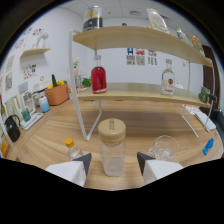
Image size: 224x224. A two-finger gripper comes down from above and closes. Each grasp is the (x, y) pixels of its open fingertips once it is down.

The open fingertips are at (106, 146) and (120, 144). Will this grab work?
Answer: No

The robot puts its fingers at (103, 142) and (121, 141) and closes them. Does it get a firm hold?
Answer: No

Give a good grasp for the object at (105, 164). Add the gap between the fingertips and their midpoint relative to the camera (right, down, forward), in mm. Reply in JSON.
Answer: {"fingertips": [[93, 142], [131, 140]], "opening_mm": 59, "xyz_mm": [0, 45, 130]}

